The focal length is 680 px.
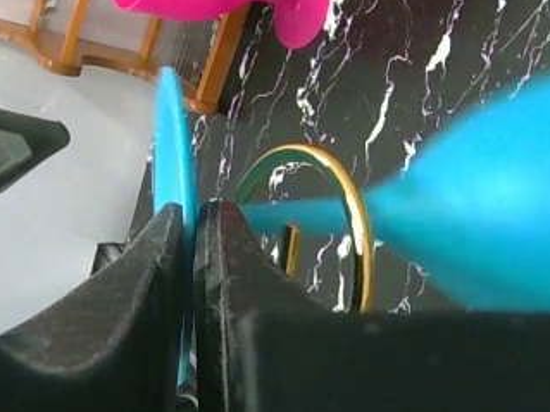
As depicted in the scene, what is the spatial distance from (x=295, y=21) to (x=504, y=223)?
459mm

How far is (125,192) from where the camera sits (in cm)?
87.0

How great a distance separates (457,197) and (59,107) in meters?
0.68

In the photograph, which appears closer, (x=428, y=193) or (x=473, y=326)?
(x=473, y=326)

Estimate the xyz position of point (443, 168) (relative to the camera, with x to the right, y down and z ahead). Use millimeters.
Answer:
(45, -10, 183)

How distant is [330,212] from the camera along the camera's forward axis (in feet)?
0.56

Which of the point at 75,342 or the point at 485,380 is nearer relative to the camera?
the point at 485,380

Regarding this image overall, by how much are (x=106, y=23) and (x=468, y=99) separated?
45.6cm

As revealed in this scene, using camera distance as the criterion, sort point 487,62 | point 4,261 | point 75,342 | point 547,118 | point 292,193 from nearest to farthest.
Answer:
point 75,342 < point 547,118 < point 487,62 < point 292,193 < point 4,261

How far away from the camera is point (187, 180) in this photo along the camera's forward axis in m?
0.15

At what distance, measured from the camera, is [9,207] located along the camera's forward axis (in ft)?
2.61

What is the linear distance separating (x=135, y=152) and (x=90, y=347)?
800 mm

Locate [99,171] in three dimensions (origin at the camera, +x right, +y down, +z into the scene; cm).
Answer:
(-22.1, -4.4, 83.8)

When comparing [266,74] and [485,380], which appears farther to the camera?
[266,74]

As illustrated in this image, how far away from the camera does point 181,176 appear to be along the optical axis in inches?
5.94

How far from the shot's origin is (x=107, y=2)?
28.94 inches

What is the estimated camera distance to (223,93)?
0.68m

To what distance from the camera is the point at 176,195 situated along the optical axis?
15.1 centimetres

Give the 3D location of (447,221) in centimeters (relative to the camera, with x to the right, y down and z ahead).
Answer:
(4.3, 0.4, 17.6)

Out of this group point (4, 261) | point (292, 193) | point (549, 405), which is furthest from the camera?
point (4, 261)

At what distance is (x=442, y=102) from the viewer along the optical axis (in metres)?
0.46

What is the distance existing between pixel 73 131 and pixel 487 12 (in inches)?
20.65

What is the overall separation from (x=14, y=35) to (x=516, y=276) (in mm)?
614
